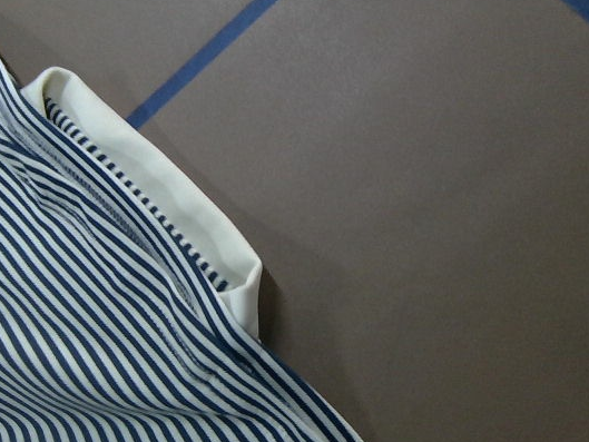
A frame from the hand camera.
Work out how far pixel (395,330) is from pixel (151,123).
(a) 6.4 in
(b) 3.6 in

a

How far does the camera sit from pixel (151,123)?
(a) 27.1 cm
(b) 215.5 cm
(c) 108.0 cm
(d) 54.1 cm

a

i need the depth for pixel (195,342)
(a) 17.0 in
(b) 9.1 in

b

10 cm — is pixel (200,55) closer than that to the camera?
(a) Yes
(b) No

b

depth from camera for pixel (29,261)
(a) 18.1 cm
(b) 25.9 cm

b

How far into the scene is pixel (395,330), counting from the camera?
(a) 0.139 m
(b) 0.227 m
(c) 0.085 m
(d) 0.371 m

b

